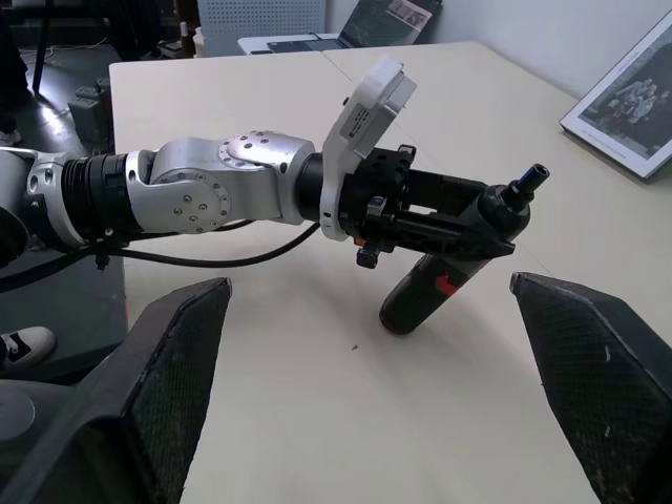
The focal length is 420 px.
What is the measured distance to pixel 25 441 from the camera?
37.3 centimetres

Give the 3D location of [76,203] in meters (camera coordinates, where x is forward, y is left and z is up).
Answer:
(0.276, 0.170, 0.029)

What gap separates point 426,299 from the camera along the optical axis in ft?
1.019

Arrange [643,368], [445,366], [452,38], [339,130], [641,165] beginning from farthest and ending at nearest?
[452,38]
[641,165]
[445,366]
[339,130]
[643,368]

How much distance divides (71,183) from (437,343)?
0.300 meters

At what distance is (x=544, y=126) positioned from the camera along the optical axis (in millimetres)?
702

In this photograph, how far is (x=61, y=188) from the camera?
272 millimetres

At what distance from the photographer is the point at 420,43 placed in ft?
3.818

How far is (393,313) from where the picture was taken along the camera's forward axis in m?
0.339

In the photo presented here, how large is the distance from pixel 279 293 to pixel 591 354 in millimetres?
314

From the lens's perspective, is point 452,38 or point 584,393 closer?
point 584,393

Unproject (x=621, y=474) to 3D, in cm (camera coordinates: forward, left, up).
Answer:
(6.5, -4.6, -3.6)

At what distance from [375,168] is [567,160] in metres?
0.490

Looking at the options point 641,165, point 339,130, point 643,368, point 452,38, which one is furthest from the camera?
point 452,38

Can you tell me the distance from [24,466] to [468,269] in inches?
10.22

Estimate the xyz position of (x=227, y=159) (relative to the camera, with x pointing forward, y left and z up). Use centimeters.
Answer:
(28.4, 7.0, 6.0)

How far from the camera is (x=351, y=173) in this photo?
0.876ft

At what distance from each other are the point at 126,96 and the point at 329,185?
0.527 m

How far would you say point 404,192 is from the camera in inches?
10.95

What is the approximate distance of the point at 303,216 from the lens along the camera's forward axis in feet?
0.983

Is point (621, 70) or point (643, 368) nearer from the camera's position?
point (643, 368)

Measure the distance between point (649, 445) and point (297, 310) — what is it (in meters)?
0.311

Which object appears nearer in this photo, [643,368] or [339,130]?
[643,368]
